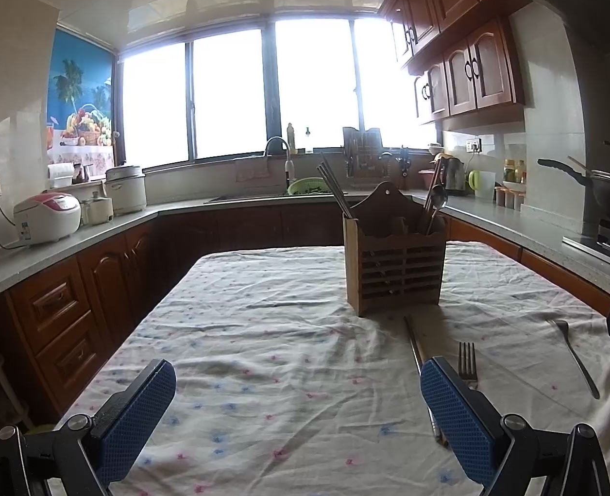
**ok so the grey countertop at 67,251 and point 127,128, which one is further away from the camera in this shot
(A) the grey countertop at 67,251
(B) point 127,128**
B

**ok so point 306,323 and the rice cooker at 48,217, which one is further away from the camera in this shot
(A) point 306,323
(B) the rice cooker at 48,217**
B

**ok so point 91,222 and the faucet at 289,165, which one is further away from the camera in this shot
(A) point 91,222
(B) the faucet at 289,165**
B

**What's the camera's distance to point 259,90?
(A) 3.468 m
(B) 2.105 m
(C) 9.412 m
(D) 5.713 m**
B

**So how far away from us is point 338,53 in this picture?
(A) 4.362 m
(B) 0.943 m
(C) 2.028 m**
C

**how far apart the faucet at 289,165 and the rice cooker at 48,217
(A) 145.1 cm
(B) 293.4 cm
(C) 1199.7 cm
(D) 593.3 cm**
A

